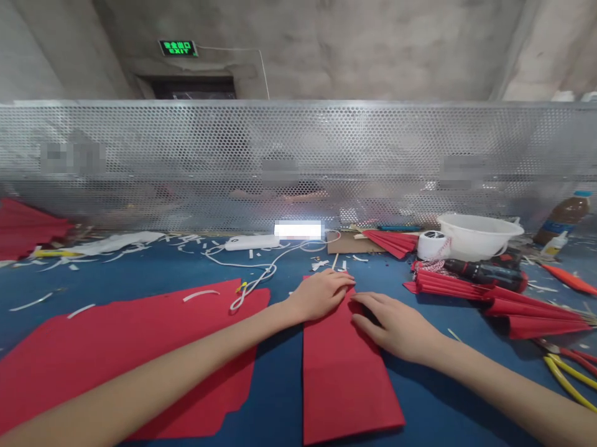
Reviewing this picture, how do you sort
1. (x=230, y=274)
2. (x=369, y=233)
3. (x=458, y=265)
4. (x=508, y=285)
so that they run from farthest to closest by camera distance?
(x=369, y=233) > (x=230, y=274) > (x=458, y=265) > (x=508, y=285)

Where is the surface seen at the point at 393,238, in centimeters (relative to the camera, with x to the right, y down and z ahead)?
(27.1, 6.0, 52.4)

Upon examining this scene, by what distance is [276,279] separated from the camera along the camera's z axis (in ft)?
1.522

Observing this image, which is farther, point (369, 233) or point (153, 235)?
point (153, 235)

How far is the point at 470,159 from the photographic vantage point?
1.234m

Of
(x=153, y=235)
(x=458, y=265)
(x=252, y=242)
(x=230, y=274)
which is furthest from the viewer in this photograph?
(x=153, y=235)

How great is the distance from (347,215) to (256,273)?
0.498m

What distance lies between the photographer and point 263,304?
0.396 m

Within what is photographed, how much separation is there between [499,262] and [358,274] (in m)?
0.330

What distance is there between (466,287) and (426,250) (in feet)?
0.454

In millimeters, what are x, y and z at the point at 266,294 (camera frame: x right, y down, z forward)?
(-61, 193, 419)

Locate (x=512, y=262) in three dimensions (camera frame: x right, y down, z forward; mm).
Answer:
(492, 122, 366)

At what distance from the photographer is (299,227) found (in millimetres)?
641

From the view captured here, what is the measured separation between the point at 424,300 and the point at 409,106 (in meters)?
2.211

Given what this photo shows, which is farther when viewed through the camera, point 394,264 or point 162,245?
point 162,245

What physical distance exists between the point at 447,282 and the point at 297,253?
1.228 ft

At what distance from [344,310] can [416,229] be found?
0.434 meters

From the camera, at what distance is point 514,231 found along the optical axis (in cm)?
36.6

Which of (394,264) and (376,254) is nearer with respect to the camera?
(394,264)

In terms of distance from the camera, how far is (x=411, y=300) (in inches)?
13.57

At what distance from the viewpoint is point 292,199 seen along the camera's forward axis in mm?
1137

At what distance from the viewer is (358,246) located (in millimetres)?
554

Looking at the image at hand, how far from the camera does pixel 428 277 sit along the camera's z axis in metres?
0.366
